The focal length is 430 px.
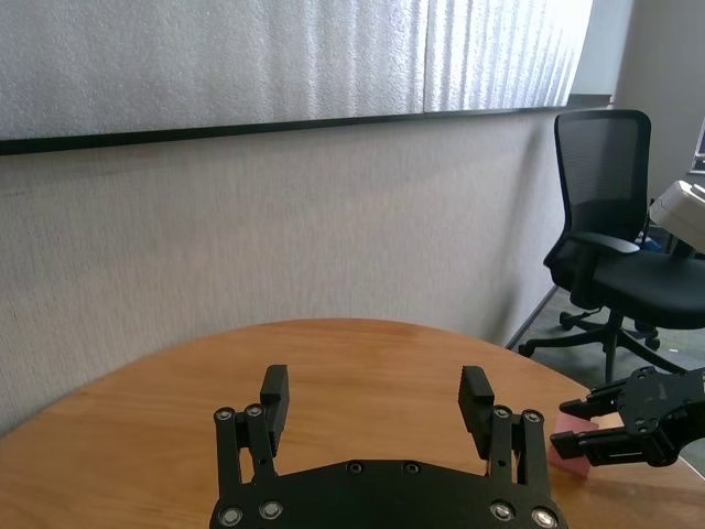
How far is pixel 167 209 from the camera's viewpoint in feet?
1.586

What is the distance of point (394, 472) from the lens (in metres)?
0.107

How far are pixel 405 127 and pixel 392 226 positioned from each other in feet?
0.637

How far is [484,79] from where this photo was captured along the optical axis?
101.9 centimetres

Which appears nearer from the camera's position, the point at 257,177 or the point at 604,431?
the point at 604,431

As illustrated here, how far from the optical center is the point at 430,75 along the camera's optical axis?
821mm

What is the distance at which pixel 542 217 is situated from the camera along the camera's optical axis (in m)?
1.864

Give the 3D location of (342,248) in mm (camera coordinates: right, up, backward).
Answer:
(-9, 36, -759)

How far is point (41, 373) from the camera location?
415 mm

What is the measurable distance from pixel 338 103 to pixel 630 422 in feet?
1.732

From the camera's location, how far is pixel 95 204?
1.378ft

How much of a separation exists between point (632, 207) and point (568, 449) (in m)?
1.645

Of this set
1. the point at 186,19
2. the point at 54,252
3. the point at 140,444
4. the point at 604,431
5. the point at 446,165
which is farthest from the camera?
the point at 446,165

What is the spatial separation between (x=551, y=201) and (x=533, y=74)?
2.580 feet

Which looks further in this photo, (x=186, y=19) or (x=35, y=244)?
(x=186, y=19)

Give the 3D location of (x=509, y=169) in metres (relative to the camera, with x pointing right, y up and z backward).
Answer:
(0.519, 0.319, -1.379)

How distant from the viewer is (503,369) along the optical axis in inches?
18.41

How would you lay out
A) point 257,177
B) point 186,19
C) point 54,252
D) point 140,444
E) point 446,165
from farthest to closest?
point 446,165 → point 257,177 → point 186,19 → point 54,252 → point 140,444

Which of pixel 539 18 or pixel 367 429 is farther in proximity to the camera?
pixel 539 18

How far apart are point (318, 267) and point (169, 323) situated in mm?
270

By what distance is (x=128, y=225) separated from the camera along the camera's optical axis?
0.452m

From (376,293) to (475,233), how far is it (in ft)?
1.680

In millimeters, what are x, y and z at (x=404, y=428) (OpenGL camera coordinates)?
(52, -143, -388)
